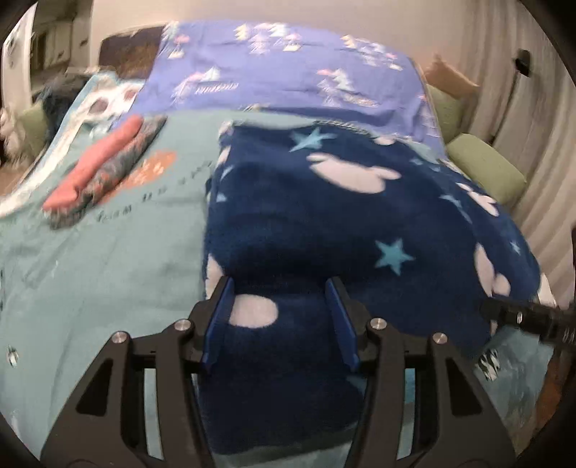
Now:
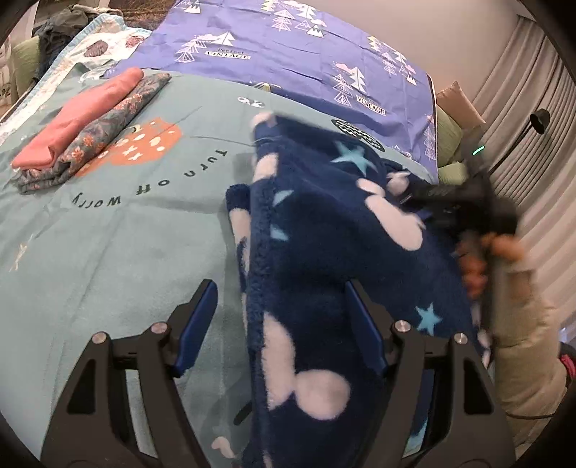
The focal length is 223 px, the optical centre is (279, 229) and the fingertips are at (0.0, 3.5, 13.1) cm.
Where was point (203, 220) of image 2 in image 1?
[190, 209]
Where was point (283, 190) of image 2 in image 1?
[228, 167]
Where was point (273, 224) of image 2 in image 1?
[219, 192]
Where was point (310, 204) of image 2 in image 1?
[250, 169]
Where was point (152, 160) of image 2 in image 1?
[155, 179]
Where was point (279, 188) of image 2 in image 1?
[225, 167]
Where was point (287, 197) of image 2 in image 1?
[230, 171]
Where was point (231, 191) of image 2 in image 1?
[207, 183]
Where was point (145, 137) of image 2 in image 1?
[150, 166]
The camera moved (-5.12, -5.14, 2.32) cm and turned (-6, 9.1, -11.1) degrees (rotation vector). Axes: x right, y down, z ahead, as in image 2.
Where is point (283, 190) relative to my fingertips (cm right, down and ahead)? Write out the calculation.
Match in image 1: (228, 167)
Lens distortion: small
With the camera's turn undone = (228, 167) rotated by (6, -9.1, 11.1) degrees = (203, 124)
Parallax in x = 203 - 283 = -80 px
Pixels from centre = 203 - 279 = -76 px
Depth = (focal length · move right - pixels from centre · move ahead) / parallax = (223 · (-5.12) - (-76) · 2.32) / (-80) = (-1141.76 - (-176.32)) / (-80) = -965.44 / (-80) = 12.1 cm
Right of the camera = (x - centre x) · depth / focal length = (283 - 279) · 12.1 / 223 = 0.2 cm
Down from the camera = (y - centre y) · depth / focal length = (190 - 229) · 12.1 / 223 = -2.1 cm
Offset = (right, down, depth) - fingertips = (0.2, -2.1, 12.1) - (0.0, 3.5, 13.1) = (0.2, -5.6, -1.0) cm
Would the fingertips close on that exact spot? no
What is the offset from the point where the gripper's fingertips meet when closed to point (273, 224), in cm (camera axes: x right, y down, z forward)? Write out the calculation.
Match in image 1: (219, 192)
Lens distortion: small
With the camera's turn undone = (219, 192) rotated by (6, -9.1, 11.1) degrees = (189, 149)
Parallax in x = 189 - 273 = -84 px
Pixels from centre = 189 - 279 = -90 px
Depth = (focal length · move right - pixels from centre · move ahead) / parallax = (223 · (-5.12) - (-90) · 2.32) / (-84) = (-1141.76 - (-208.8)) / (-84) = -932.96 / (-84) = 11.1 cm
Right of the camera = (x - centre x) · depth / focal length = (273 - 279) · 11.1 / 223 = -0.3 cm
Down from the camera = (y - centre y) · depth / focal length = (224 - 229) · 11.1 / 223 = -0.2 cm
Offset = (right, down, depth) - fingertips = (-0.3, -0.2, 11.1) - (0.0, 3.5, 13.1) = (-0.3, -3.7, -2.0) cm
Would the fingertips close on that exact spot? no
